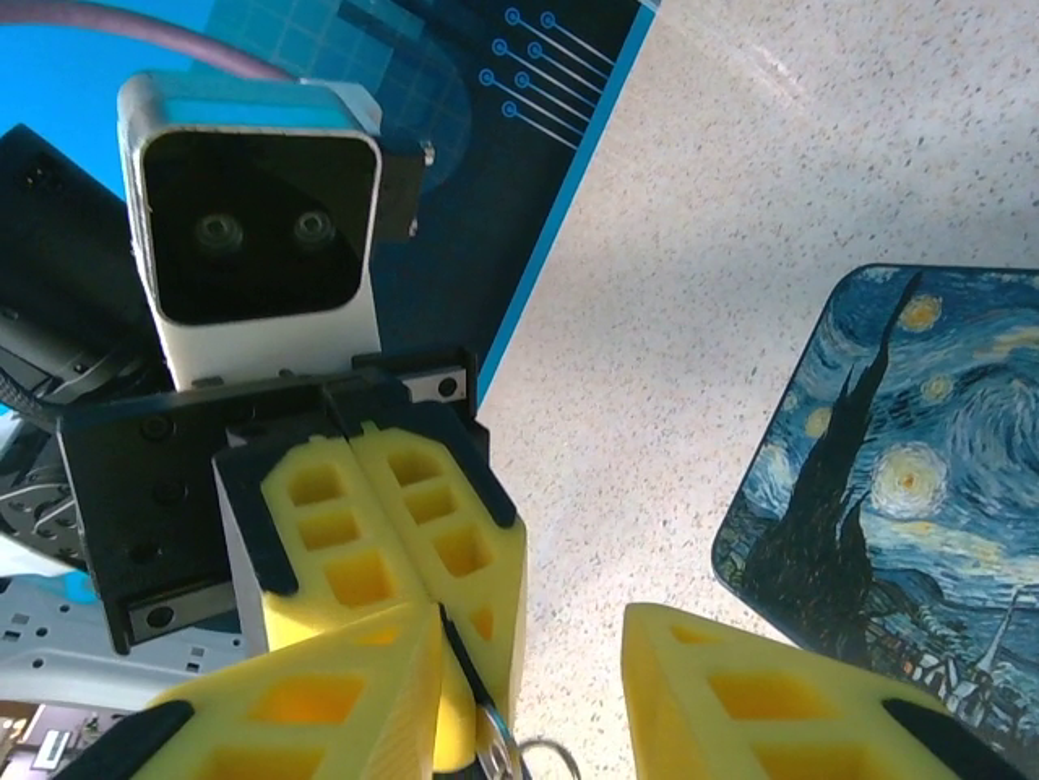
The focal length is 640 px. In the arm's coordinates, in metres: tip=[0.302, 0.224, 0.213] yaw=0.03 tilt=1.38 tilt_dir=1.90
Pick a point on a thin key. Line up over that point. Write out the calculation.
Thin key: pixel (474, 686)
Where the gripper would land: (1012, 759)
Error right in the image ≈ -0.015 m
Error up in the image ≈ -0.004 m
Image right, in the arm's axes = (cos(yaw), sin(yaw)) = (cos(0.03), sin(0.03)) = (1.000, 0.030)
Image up, in the arm's axes = (-sin(yaw), cos(yaw)) = (-0.030, 1.000)
Move = error right × image right + error up × image up = -0.015 × (1.000, 0.030) + (-0.004) × (-0.030, 1.000) = (-0.015, -0.004) m
Target = tip + move = (0.302, 0.224) + (-0.015, -0.004) = (0.287, 0.220) m
Length of the move = √((-0.015)² + (-0.004)²) = 0.016 m
Lined up before moving (within 0.02 m)? 0.016 < 0.02, so yes
